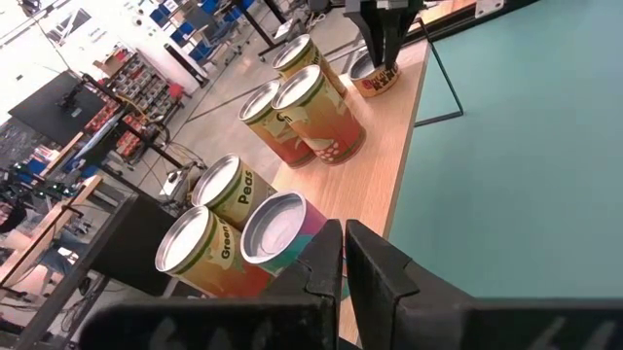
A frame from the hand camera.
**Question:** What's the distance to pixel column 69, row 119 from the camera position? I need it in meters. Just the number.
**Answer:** 2.69

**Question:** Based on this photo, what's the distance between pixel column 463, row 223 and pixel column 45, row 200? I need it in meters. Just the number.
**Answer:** 3.30

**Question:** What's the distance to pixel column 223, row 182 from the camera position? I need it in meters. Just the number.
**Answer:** 0.31

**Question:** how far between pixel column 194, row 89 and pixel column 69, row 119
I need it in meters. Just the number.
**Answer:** 3.00

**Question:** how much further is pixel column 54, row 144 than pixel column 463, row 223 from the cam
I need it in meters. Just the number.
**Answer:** 2.24

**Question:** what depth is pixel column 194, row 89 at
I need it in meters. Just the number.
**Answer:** 5.50

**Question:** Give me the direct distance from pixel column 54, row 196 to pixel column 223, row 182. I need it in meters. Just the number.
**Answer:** 3.04

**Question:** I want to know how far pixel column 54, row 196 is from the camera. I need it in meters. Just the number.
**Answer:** 2.56

